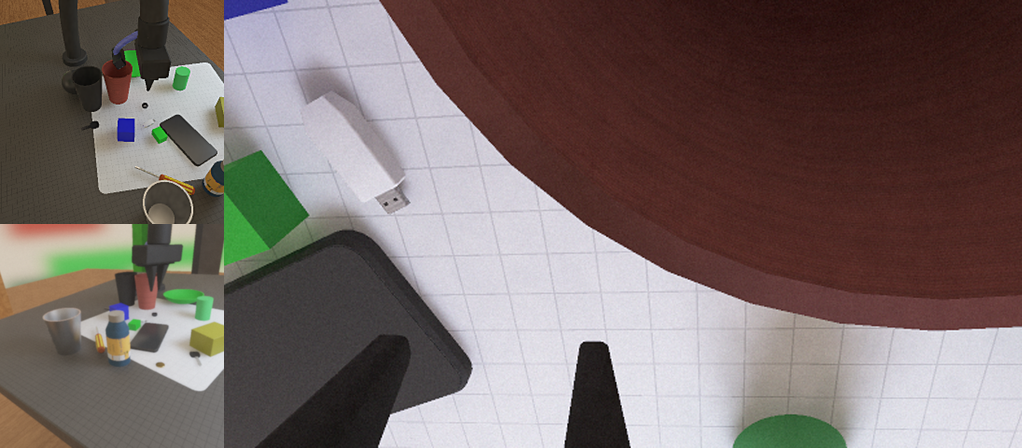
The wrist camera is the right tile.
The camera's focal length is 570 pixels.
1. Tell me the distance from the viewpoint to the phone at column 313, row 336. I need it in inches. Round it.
8 inches
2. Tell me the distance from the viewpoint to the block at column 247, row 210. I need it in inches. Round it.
6 inches
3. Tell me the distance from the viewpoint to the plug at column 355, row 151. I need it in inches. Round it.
6 inches
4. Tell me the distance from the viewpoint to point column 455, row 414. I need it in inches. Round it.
9 inches
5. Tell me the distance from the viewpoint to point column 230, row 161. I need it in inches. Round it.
7 inches
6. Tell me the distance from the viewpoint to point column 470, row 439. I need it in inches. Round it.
9 inches
